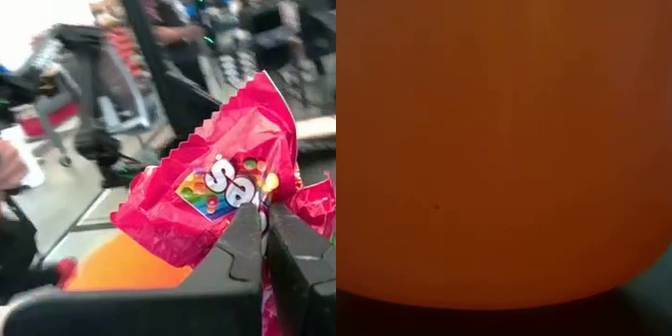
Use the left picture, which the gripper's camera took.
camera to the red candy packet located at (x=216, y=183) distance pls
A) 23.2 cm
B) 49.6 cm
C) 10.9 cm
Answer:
C
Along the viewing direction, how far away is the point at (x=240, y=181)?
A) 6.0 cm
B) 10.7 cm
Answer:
B
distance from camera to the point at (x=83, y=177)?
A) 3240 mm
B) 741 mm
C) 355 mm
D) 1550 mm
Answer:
A
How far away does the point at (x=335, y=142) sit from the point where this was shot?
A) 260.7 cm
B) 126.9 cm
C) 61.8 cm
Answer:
C
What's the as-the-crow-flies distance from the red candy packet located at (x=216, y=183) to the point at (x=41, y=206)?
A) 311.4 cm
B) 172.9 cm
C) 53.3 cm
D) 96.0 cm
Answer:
A
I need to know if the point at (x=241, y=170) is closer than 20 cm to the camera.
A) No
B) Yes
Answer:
B
